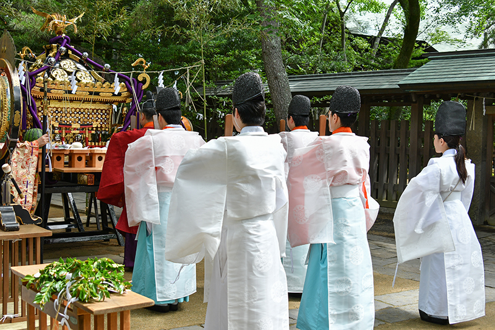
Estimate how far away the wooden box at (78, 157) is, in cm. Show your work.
Opposite edges: (68, 154), (88, 154)
True size ≈ 26.0 cm
Apparent size = 88 - 68 = 20 px
Focal length ≈ 480 px
Depth = focal length * true size / apparent size = 480 * 26.0 / 20 = 624.0 cm
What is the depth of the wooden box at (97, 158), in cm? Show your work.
Opposite edges: (96, 147), (96, 167)
True size ≈ 27.8 cm
Apparent size = 167 - 147 = 20 px
Depth = focal length * true size / apparent size = 480 * 27.8 / 20 = 667.2 cm
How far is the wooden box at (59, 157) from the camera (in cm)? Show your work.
Opposite edges: (60, 149), (60, 167)
True size ≈ 24.8 cm
Apparent size = 167 - 149 = 18 px
Depth = focal length * true size / apparent size = 480 * 24.8 / 18 = 661.3 cm
